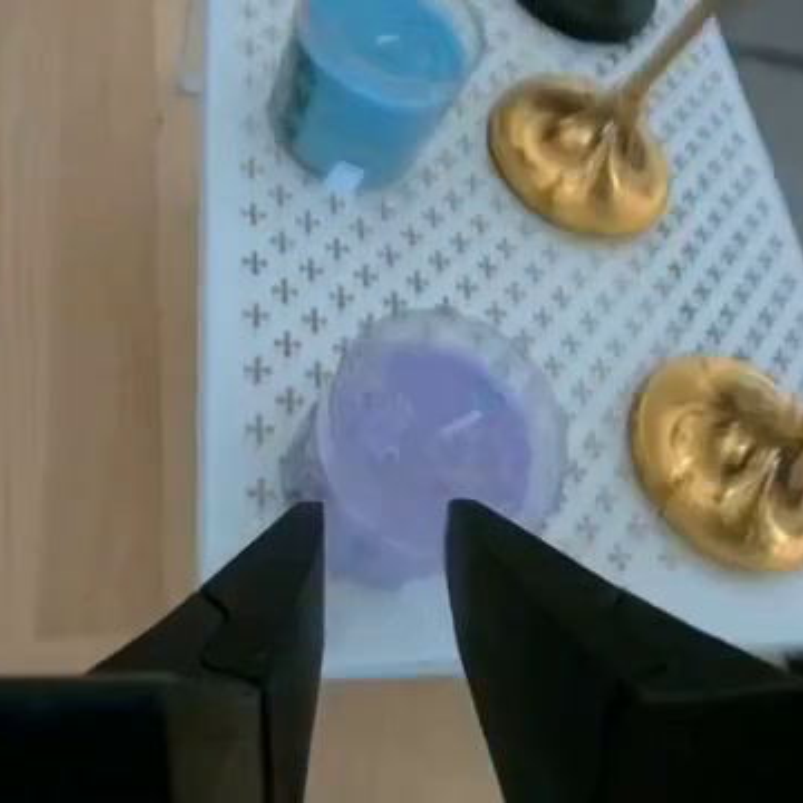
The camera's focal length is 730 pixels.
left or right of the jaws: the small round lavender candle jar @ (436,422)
Right

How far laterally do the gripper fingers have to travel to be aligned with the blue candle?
Right by 8 millimeters

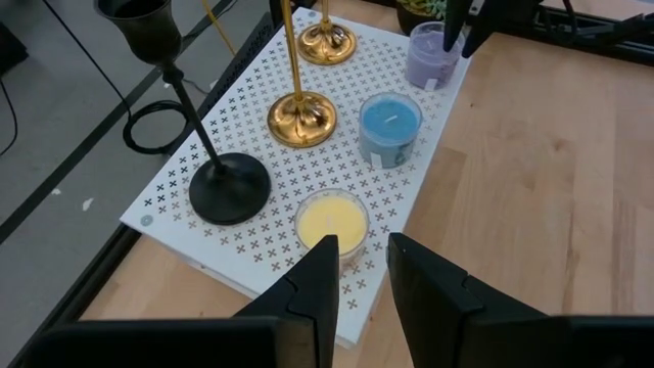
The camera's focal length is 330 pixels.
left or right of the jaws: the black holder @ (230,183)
Left

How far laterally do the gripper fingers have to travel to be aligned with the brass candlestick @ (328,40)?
Left by 13 millimeters

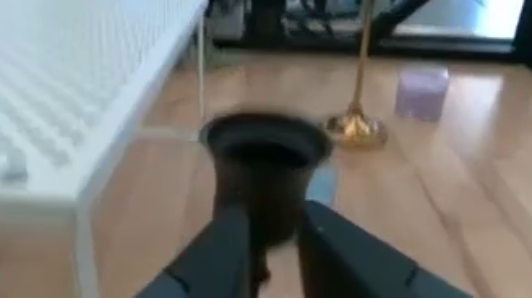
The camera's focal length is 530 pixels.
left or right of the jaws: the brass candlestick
Right

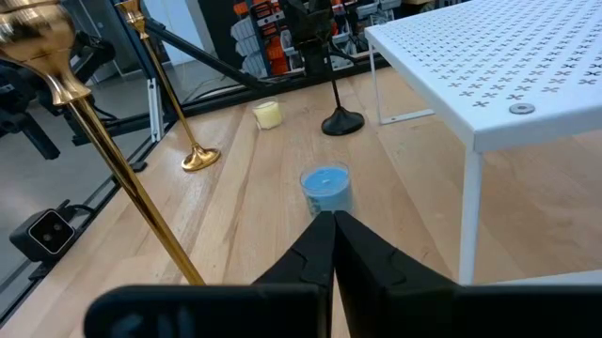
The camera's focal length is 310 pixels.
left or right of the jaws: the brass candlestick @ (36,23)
Left

